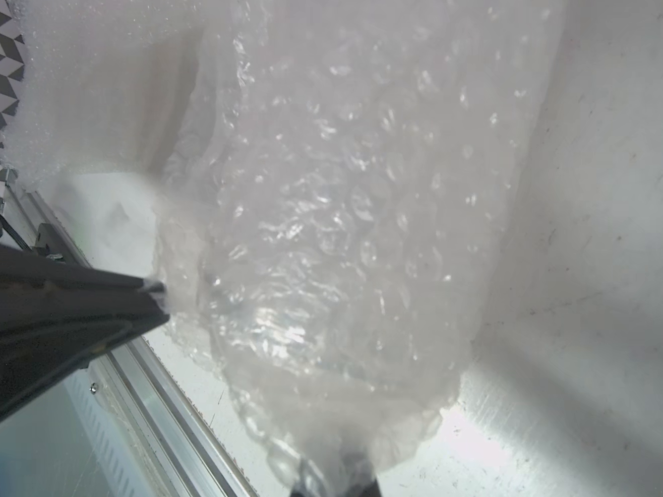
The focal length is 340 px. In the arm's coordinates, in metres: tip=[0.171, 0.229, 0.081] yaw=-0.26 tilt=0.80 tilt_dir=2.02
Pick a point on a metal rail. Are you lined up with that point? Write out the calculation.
Metal rail: at (141, 414)
Going straight down, the gripper lands at: (391, 391)
Error right in the image: about -0.214 m
Error up in the image: about -0.052 m
Image right, in the arm's axes = (cos(yaw), sin(yaw)) = (cos(-0.26), sin(-0.26)) = (0.966, -0.257)
Image up, in the arm's axes = (-sin(yaw), cos(yaw)) = (0.257, 0.966)
Move = error right * image right + error up * image up = -0.214 * (0.966, -0.257) + (-0.052) * (0.257, 0.966) = (-0.220, 0.005) m
Target = tip + move = (0.171, 0.229) + (-0.220, 0.005) = (-0.049, 0.234) m
Length of the move = sqrt((-0.220)^2 + 0.005^2) = 0.220 m
Lined up (within 0.02 m)? 0.220 >= 0.02, so no
